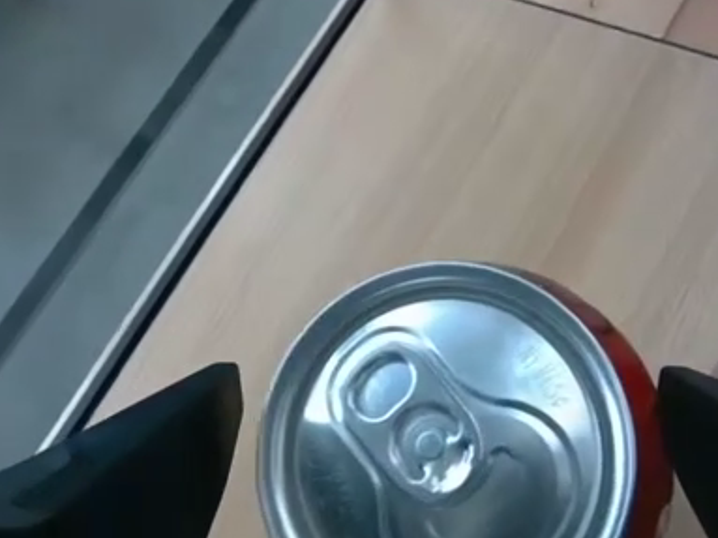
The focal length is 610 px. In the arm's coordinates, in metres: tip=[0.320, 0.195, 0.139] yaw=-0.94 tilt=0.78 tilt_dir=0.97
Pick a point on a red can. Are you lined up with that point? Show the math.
Red can: at (445, 448)
Going straight down, the gripper lands at: (451, 391)
Offset right in the image ≈ 0.004 m
Offset up in the image ≈ -0.013 m
Image right, in the arm's axes = (cos(yaw), sin(yaw)) = (cos(-0.94), sin(-0.94)) = (0.590, -0.808)
Image up, in the arm's axes = (-sin(yaw), cos(yaw)) = (0.808, 0.590)
Move = offset right × image right + offset up × image up = 0.004 × (0.590, -0.808) + (-0.013) × (0.808, 0.590) = (-0.008, -0.011) m
New position = tip + move = (0.320, 0.195) + (-0.008, -0.011) = (0.312, 0.184) m
Length of the move = √((-0.008)² + (-0.011)²) = 0.014 m
Lined up (within 0.02 m)? 0.014 < 0.02, so yes
